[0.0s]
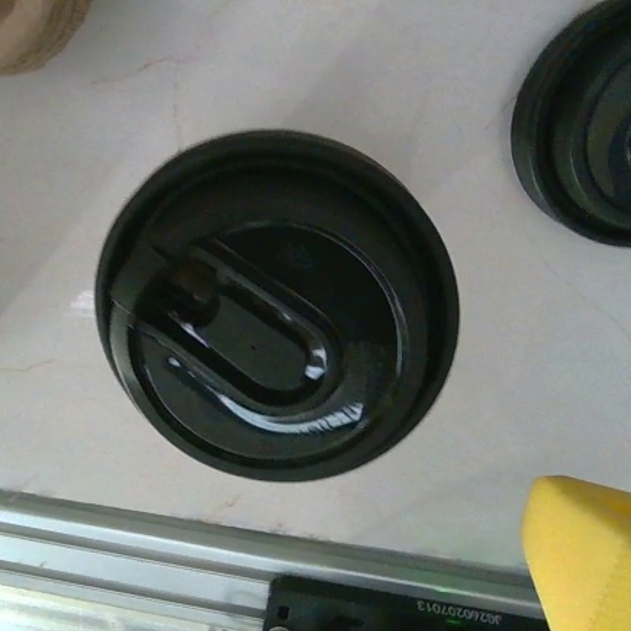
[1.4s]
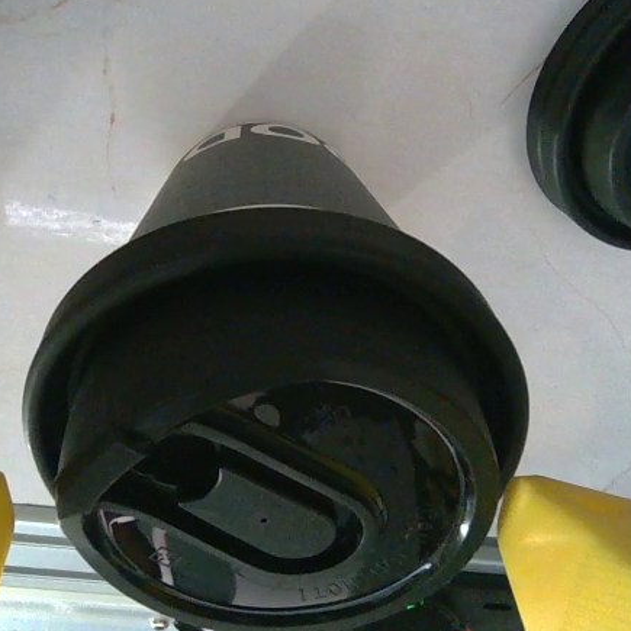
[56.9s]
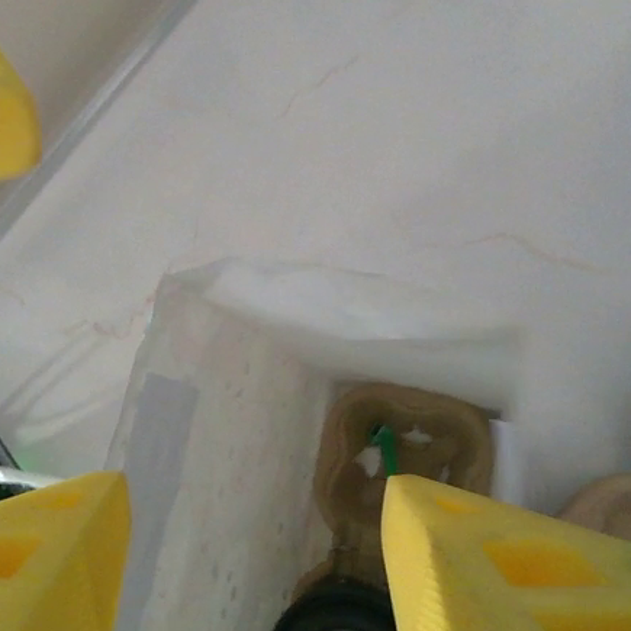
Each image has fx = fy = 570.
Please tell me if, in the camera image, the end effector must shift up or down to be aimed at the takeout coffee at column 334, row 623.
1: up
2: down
2
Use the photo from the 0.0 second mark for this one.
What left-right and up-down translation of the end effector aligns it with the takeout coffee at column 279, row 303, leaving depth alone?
right by 0.5cm, then up by 1.6cm
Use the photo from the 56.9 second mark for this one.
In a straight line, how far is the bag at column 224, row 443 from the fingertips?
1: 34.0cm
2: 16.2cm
2
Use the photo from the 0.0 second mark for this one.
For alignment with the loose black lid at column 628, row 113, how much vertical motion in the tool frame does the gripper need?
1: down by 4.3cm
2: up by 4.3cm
2
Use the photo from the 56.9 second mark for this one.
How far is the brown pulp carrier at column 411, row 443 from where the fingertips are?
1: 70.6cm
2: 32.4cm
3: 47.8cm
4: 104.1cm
2
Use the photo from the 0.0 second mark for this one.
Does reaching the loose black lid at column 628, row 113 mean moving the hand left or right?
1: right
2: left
1
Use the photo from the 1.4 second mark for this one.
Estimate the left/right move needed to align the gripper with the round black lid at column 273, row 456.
right by 0.2cm
